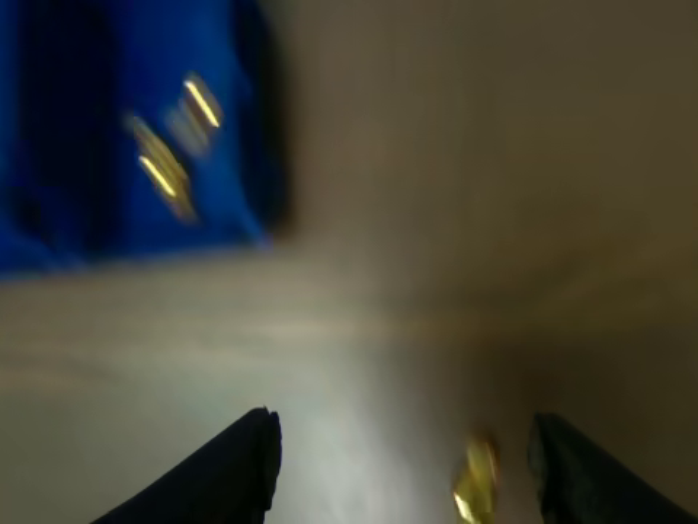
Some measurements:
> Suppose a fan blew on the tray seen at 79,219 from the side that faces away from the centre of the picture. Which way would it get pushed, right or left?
Right
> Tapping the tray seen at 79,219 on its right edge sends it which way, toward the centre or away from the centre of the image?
Away from the centre
